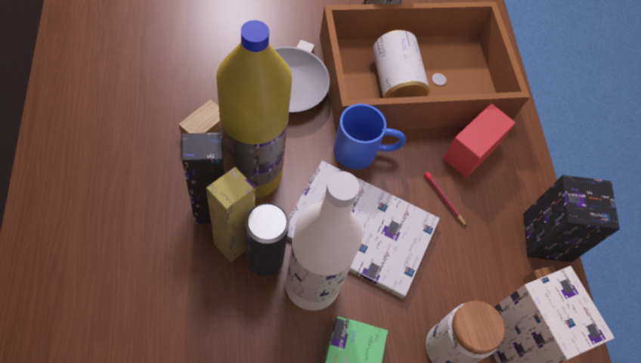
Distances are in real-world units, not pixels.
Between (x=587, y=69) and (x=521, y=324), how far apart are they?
5.867 ft

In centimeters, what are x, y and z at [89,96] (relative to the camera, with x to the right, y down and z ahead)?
(-36.3, -13.4, 91.1)

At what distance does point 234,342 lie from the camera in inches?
29.95

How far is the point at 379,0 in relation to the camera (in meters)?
0.967

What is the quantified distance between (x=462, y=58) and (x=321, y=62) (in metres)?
0.259

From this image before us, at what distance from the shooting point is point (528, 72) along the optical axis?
7.074 ft

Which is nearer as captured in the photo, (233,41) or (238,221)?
(238,221)

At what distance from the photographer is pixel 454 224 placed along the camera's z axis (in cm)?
87.6

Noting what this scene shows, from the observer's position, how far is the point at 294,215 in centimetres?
84.0

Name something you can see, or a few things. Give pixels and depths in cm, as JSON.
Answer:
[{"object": "can", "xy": [265, 239], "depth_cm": 69.0}, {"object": "block", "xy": [478, 140], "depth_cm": 87.3}, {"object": "box", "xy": [230, 212], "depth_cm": 67.0}]

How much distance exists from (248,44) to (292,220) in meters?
0.306

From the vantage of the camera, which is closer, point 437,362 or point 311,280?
point 311,280

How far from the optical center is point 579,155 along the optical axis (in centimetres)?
200.7

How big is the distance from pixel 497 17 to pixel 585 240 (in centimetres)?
41.0

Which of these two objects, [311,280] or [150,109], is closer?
[311,280]

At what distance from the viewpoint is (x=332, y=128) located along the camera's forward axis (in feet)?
3.059

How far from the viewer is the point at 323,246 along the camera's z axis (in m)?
0.611

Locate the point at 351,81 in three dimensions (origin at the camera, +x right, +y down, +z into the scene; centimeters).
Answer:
(5.2, -16.9, 97.6)
